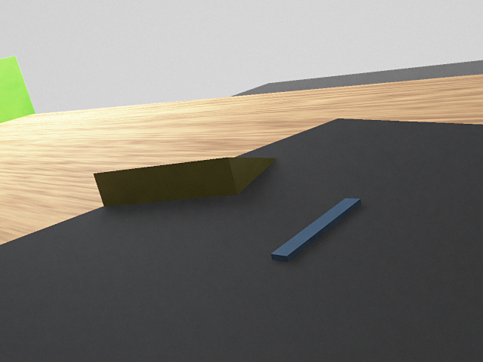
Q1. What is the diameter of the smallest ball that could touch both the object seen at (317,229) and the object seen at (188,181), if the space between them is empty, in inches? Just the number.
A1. 4

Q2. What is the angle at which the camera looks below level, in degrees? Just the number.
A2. 16

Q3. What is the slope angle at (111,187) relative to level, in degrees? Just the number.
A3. 90

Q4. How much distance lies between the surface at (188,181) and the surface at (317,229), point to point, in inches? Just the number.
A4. 5

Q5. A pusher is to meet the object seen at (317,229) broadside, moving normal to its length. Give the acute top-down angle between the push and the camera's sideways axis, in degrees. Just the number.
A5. 45

